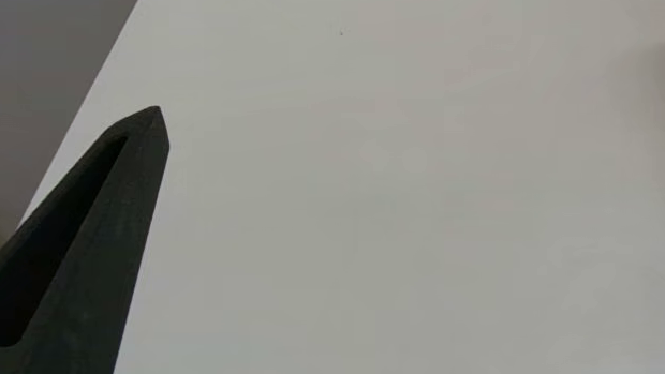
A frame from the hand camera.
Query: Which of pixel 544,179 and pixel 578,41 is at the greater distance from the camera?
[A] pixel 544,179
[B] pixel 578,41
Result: B
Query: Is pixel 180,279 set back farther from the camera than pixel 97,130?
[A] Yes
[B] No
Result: B
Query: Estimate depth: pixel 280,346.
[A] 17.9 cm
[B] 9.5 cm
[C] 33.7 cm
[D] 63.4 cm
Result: C
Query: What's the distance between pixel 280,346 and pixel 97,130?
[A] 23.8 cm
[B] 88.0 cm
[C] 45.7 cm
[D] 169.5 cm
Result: A
